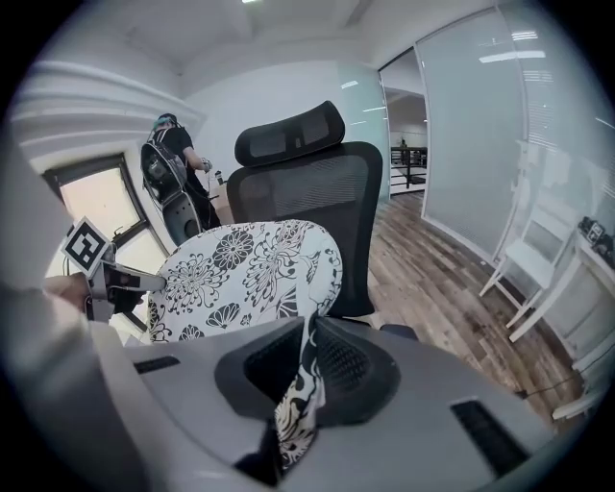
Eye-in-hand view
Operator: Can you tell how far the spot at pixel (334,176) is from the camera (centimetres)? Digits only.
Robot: 38.1
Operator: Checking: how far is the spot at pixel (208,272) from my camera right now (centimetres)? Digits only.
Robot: 22.2
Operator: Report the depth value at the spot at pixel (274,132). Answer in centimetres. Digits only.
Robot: 39.8
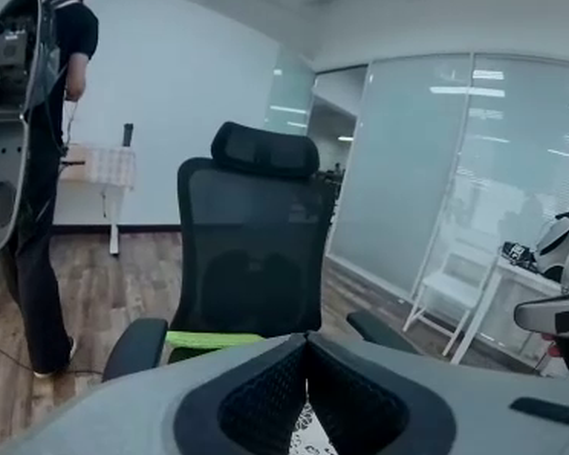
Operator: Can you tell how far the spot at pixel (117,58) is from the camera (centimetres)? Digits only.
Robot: 155.6
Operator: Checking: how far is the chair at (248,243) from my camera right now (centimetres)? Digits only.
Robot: 70.4
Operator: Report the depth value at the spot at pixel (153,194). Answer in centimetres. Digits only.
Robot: 222.1
